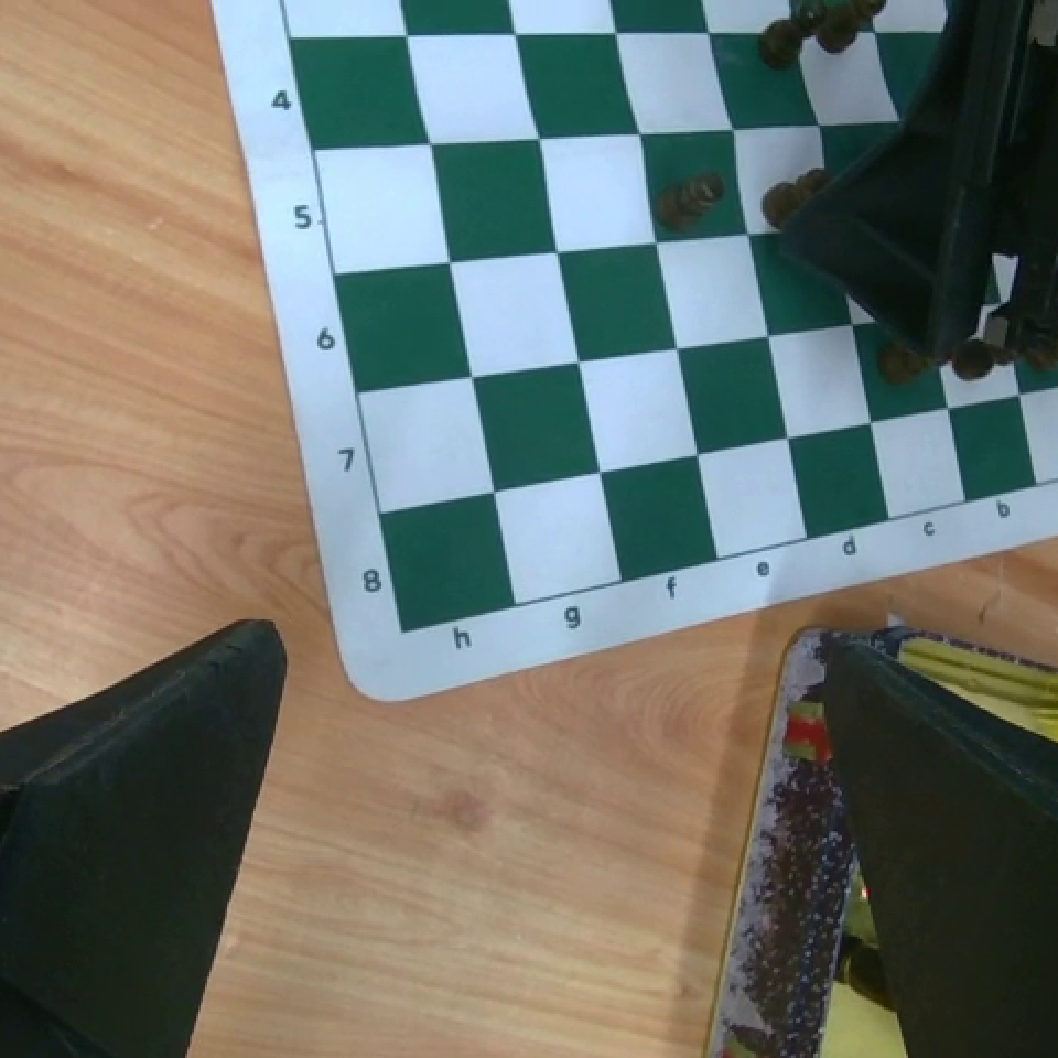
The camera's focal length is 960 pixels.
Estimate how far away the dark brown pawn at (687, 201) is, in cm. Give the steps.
True size ≈ 2.6 cm
Endpoints: (661, 223), (719, 175)
Size in pixels = √((719 - 661)² + (223 - 175)²) = 75 px
Distance = focal length × true size / size in pixels = 960 × 2.6 / 75 = 33.3 cm
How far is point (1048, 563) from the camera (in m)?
0.380
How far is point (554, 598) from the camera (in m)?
0.308
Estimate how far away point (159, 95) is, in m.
0.275
